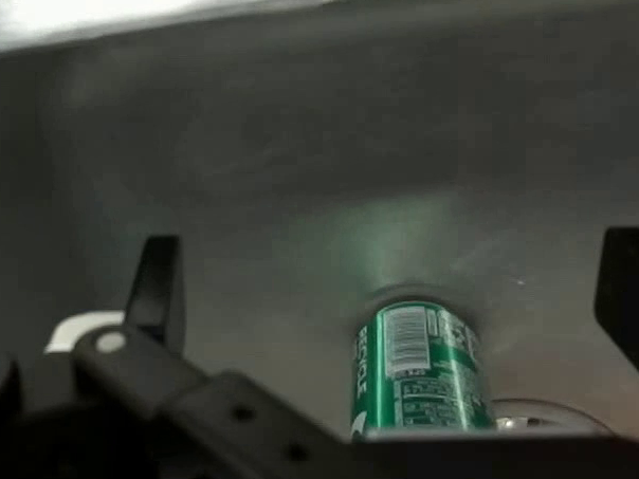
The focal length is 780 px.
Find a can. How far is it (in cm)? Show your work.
Position in the image: (421, 367)
Edge pixels: (355, 369), (478, 363)
Apparent size = sqrt((478 - 355)^2 + (369 - 363)^2) = 123 px
Actual size ≈ 4.7 cm
Distance from the camera = focal length * actual size / apparent size = 780 * 4.7 / 123 = 29.8 cm
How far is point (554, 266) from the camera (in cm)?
31.3
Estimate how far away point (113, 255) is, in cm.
32.0
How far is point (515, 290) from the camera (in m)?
0.322
